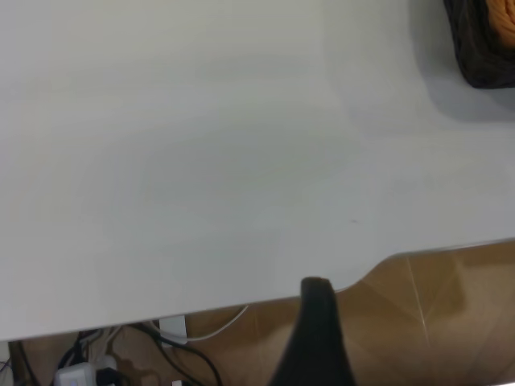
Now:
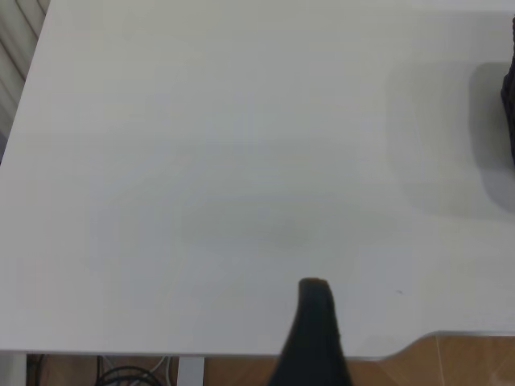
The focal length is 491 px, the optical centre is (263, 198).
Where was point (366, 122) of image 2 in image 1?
[301, 43]
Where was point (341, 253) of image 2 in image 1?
[292, 191]
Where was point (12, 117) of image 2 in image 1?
out of view
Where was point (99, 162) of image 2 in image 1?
[16, 132]
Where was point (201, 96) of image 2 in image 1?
[116, 38]
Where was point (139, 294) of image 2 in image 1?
[89, 268]
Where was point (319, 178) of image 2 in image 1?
[259, 113]
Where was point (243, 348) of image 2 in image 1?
[206, 303]
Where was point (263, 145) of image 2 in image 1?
[194, 86]
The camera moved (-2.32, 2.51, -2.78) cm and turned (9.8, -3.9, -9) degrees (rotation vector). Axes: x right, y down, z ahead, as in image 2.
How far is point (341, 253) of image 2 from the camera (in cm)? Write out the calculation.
In image 1: (292, 191)
Lens distortion: small
Without the rotation = (292, 191) rotated by (-9.8, 3.9, 9) degrees = (320, 283)
Disparity in y = 283 - 253 = 30 px
Pixels from centre = 283 - 198 = 85 px
Depth = (focal length * move down - pixels from centre * move ahead) / disparity = (491 * 2.51 - 85 * (-2.78)) / 30 = (1232.41 - (-236.3)) / 30 = 1468.71 / 30 = 49.0 cm
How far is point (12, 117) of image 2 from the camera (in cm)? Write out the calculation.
In image 1: out of view, so can't triangulate
Estimated depth ~ 63.3 cm
